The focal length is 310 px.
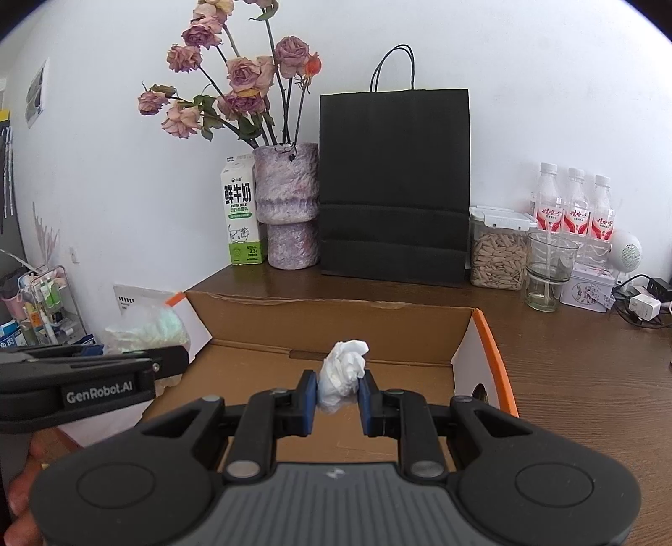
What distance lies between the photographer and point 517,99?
1.366 ft

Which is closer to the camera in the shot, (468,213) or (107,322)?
(468,213)

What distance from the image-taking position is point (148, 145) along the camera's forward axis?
0.72m

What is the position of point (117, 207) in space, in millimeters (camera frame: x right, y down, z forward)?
(-777, -341, 870)

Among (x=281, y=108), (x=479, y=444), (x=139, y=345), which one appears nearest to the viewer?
(x=479, y=444)

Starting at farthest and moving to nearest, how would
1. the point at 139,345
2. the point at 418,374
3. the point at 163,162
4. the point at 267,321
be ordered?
the point at 163,162 > the point at 267,321 > the point at 418,374 > the point at 139,345

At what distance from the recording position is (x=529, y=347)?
1.095 ft

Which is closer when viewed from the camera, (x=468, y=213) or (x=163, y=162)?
(x=468, y=213)

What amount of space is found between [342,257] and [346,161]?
0.17 meters

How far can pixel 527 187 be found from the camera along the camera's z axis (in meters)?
0.48

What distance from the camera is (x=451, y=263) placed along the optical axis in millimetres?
488

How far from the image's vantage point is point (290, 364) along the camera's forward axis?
1.091 ft

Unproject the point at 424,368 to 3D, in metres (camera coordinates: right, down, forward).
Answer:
(0.092, 0.068, 0.314)

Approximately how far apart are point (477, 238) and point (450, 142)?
161mm

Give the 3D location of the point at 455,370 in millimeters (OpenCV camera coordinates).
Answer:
(119, 67, 293)

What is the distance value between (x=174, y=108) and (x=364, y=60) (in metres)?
0.37

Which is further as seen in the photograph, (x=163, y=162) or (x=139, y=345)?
(x=163, y=162)

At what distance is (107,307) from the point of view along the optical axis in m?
1.16

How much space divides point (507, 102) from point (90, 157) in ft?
4.41

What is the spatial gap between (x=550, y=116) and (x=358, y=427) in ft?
2.02

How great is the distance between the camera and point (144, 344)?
163 millimetres

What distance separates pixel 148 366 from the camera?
4.81 inches

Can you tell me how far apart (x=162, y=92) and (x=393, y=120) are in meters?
0.46
